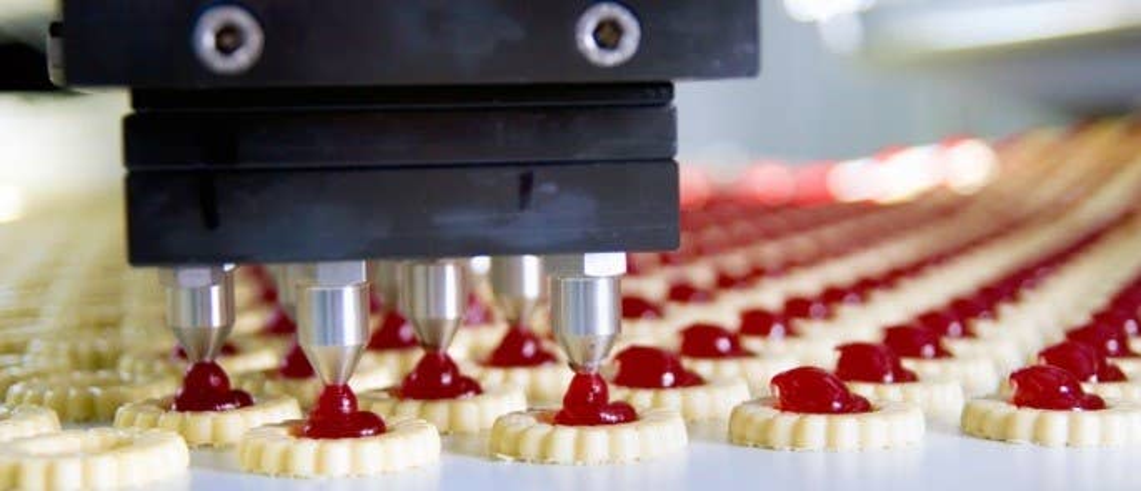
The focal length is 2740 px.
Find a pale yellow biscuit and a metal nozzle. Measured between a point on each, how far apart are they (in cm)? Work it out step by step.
Pale yellow biscuit: at (337, 451), depth ≈ 66.5 cm
Metal nozzle: at (332, 317), depth ≈ 66.5 cm
Offset in the image plane ≈ 3.3 cm
Depth offset = 66.5 − 66.5 = 0.0 cm
Distance = √(offset in the image plane² + depth offset²) = √(3.3² + 0.0²) = 3.3 cm
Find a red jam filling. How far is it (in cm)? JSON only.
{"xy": [815, 393], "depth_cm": 71.5}
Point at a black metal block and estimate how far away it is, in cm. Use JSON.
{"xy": [402, 210], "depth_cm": 63.6}
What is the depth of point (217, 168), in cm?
63.0
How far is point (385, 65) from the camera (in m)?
0.615
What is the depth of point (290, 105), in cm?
63.0
